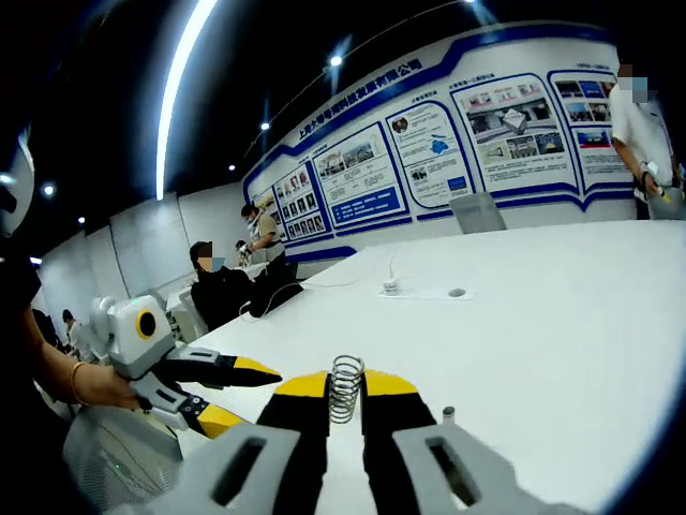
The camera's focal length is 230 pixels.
### Determine whether point (488, 152) is located at a distance greater than 3.5 metres from the camera. Answer yes or no.
No

### Determine whether point (274, 305) is located at a distance greater than 0.36 metres from the camera. Answer yes or no.
Yes

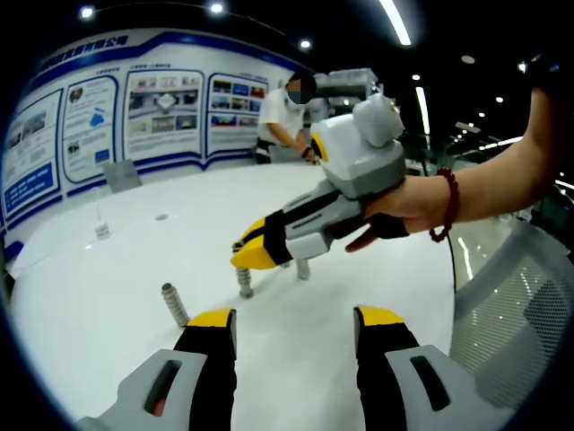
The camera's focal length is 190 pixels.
### Determine whether the short grey pin at pixel (303, 268) is located at a distance greater than 0.1 metres from the camera. Answer yes or no.
Yes

### Determine whether point (220, 109) is located at a distance greater than 3 metres from the camera. Answer yes or no.
No

